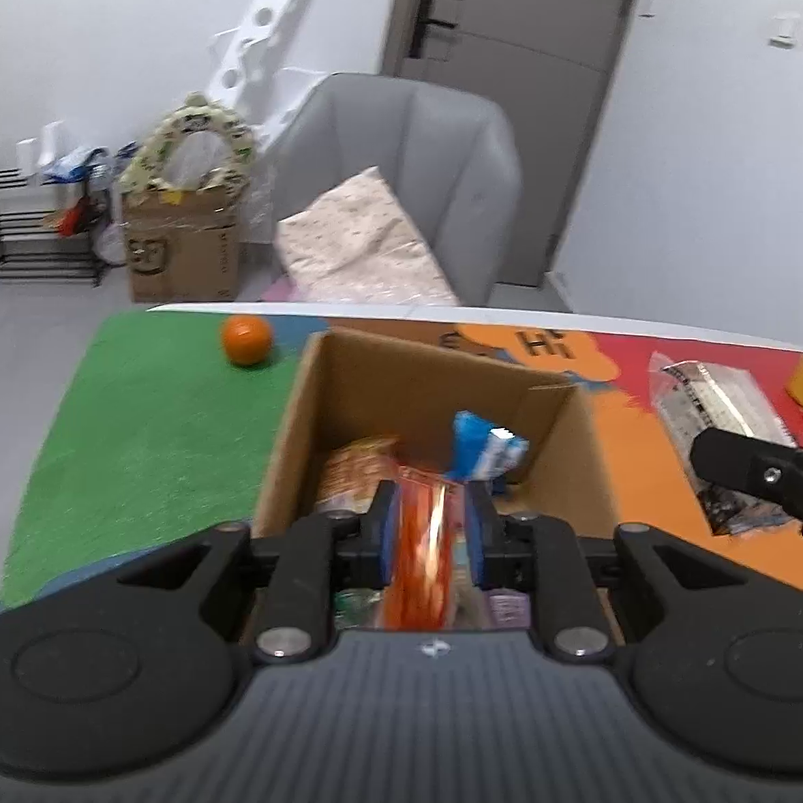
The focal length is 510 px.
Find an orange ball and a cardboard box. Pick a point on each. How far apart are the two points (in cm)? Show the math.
Orange ball: at (247, 337), depth ~ 38.4 cm
Cardboard box: at (360, 382), depth ~ 29.3 cm
Offset across the image ~ 11.1 cm
Depth offset = 38.4 - 29.3 = 9.1 cm
Total distance = sqrt(offset across the image**2 + depth offset**2) = sqrt(11.1**2 + 9.1**2) = 14.4 cm
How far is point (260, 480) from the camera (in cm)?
31.1
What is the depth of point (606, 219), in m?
1.761
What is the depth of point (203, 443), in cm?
32.4
